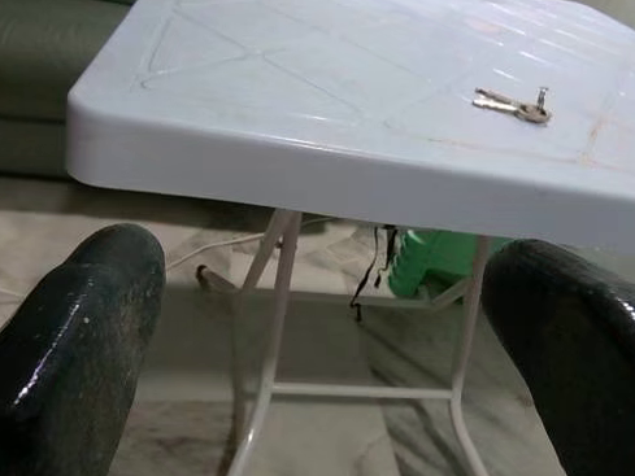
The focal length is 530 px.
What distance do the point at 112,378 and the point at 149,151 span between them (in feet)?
0.65

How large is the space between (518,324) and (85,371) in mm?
70

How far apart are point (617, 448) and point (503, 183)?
0.24 m

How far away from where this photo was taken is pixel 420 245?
1.24m

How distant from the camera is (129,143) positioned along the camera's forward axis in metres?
0.25

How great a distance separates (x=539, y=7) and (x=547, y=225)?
691 mm

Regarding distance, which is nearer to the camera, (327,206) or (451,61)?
(327,206)

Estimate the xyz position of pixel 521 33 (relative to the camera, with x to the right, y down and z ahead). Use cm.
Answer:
(25.4, -25.7, 65.5)

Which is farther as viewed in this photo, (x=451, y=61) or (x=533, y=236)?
(x=451, y=61)

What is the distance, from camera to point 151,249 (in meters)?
0.09

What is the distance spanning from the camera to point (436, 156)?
296 millimetres

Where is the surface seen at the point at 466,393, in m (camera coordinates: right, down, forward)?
(0.304, 0.317, 1.108)

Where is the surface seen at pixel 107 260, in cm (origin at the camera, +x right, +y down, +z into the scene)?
(-3.2, 0.3, 8.0)

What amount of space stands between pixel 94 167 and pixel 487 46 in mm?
451

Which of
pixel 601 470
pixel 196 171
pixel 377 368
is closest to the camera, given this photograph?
pixel 601 470

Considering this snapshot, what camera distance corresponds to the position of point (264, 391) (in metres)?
0.84

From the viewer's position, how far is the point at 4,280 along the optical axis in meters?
1.03

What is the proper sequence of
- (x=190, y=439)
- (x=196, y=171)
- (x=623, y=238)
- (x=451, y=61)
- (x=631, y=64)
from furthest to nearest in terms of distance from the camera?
1. (x=190, y=439)
2. (x=631, y=64)
3. (x=451, y=61)
4. (x=623, y=238)
5. (x=196, y=171)

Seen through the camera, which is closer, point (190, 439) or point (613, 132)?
point (613, 132)

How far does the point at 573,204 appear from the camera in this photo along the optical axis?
0.31 m

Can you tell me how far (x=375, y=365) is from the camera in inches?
43.61

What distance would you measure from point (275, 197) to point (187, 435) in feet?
2.41

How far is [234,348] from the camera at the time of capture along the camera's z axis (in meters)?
1.05
